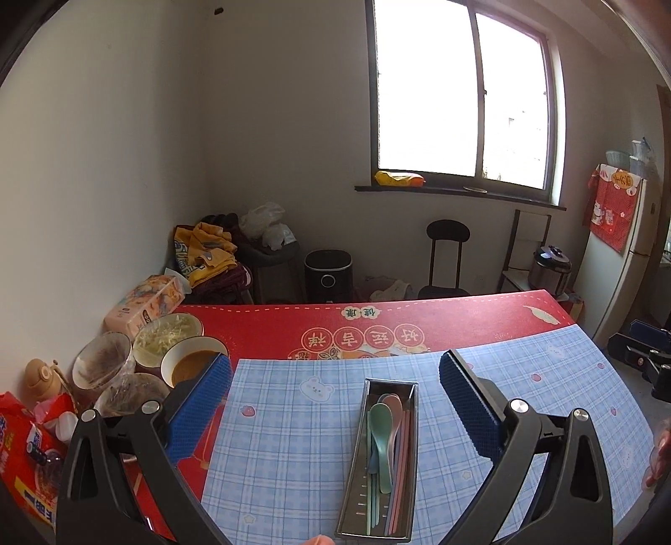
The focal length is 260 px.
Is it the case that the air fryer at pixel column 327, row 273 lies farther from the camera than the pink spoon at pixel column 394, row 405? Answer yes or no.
yes

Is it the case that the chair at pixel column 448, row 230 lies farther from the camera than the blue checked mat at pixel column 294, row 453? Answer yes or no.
yes

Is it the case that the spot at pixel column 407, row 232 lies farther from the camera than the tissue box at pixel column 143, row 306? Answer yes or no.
yes

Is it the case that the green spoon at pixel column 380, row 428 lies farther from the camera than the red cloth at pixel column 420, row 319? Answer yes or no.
no

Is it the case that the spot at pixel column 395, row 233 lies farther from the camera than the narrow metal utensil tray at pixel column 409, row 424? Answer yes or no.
yes

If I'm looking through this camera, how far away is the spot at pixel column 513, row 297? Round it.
about 0.70 m

